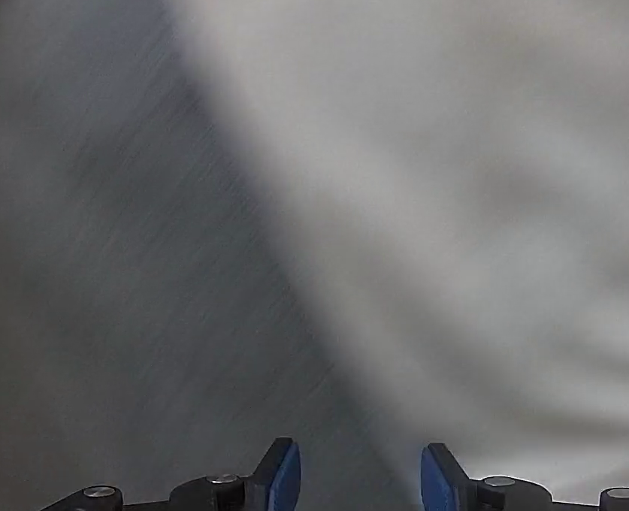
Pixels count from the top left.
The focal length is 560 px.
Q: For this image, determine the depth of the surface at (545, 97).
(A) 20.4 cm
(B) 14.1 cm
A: B
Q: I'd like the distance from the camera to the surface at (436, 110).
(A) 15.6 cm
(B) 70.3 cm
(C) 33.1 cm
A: A
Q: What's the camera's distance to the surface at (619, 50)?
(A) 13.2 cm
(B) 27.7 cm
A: A
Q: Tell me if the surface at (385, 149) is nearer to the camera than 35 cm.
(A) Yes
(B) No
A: A
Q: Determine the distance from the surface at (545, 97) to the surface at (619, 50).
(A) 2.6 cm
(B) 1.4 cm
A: A
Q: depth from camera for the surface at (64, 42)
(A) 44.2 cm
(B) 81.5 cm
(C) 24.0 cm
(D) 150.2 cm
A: C
